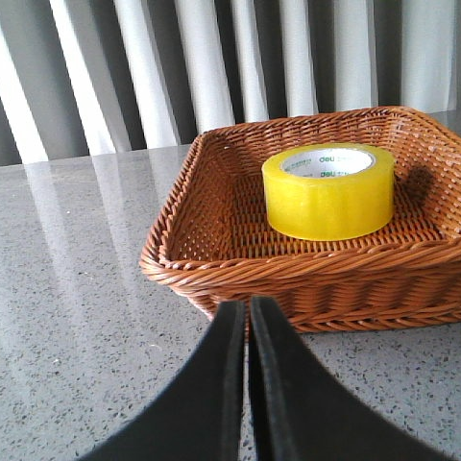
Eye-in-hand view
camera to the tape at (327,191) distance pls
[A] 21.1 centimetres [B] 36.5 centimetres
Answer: B
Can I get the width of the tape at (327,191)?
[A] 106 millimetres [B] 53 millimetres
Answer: A
